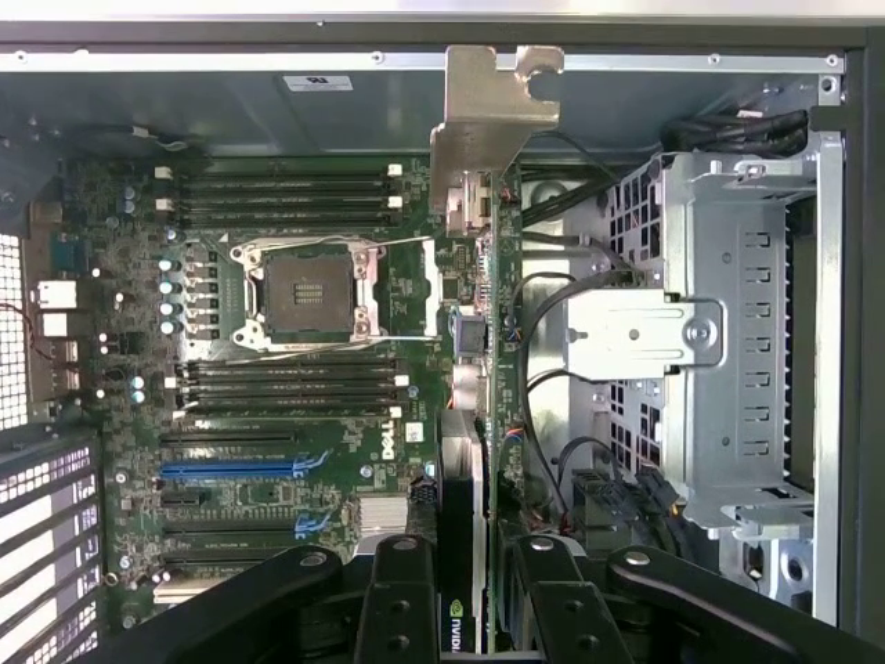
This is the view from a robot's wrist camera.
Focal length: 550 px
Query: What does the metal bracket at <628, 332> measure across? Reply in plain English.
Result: My estimate is 4.8 cm.
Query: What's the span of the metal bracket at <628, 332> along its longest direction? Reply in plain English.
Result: Roughly 8.2 cm at its longest.
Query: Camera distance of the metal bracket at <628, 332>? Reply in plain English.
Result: The camera is 29.1 cm from the metal bracket at <628, 332>.
